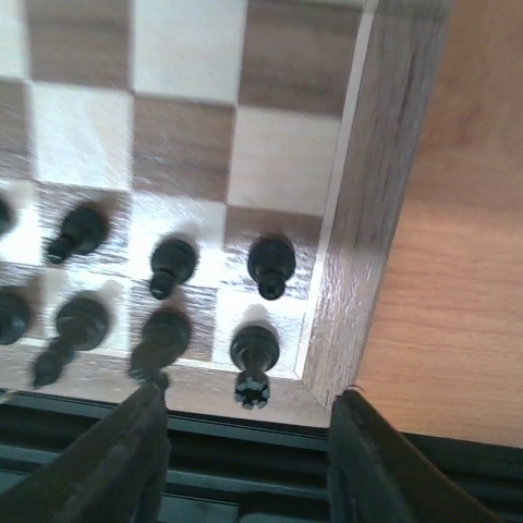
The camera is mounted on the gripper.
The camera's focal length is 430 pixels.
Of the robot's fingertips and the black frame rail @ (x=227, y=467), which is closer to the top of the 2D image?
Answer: the robot's fingertips
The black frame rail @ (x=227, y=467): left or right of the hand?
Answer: left
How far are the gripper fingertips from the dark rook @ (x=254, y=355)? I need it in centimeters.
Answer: 4.5 centimeters
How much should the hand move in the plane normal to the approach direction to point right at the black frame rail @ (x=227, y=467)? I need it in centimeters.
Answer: 1.3 centimeters left / 11.6 centimeters down
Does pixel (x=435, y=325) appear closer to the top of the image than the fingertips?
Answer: yes
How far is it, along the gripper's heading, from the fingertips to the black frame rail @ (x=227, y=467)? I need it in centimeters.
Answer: 7.7 centimeters
